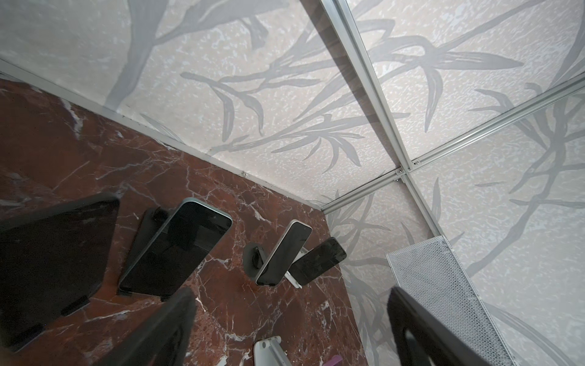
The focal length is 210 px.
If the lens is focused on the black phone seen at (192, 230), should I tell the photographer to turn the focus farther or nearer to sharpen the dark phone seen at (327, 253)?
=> farther
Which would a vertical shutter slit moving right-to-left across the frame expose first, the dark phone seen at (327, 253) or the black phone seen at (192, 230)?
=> the dark phone
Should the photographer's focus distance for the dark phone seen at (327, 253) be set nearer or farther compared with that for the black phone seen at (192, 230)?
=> farther
